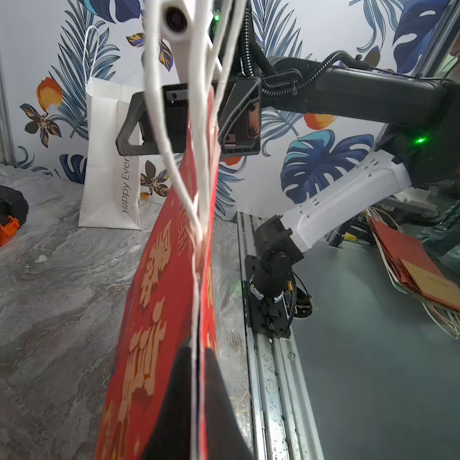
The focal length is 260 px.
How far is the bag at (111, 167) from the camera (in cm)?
60.3
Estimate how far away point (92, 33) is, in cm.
62.5
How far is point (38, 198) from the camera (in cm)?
64.2
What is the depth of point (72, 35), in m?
0.633
